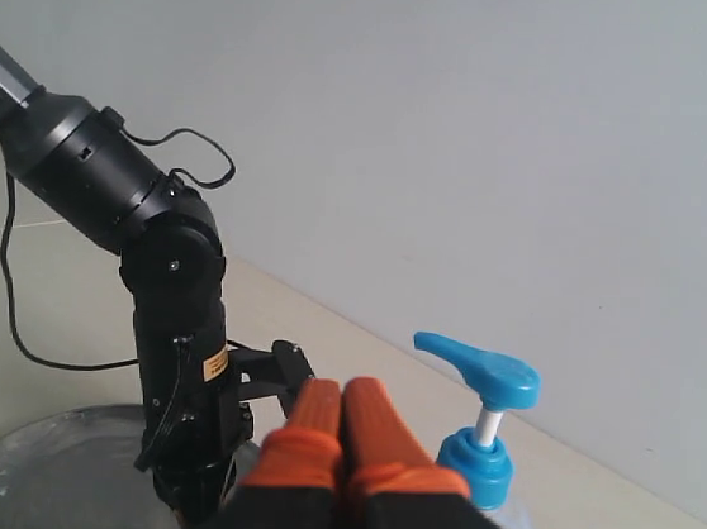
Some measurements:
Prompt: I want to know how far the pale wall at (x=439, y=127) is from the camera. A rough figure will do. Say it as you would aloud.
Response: sixty-nine centimetres

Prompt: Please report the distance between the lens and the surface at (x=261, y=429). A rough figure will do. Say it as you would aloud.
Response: sixty centimetres

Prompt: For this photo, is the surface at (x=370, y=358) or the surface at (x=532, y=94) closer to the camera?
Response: the surface at (x=532, y=94)

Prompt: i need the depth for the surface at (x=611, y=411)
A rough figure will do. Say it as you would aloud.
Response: sixty-six centimetres

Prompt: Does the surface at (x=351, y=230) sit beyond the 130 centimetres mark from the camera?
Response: no

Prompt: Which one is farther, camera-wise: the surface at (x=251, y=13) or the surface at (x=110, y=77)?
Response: the surface at (x=110, y=77)

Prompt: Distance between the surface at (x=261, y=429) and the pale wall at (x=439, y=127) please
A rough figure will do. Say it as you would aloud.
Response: thirty-seven centimetres

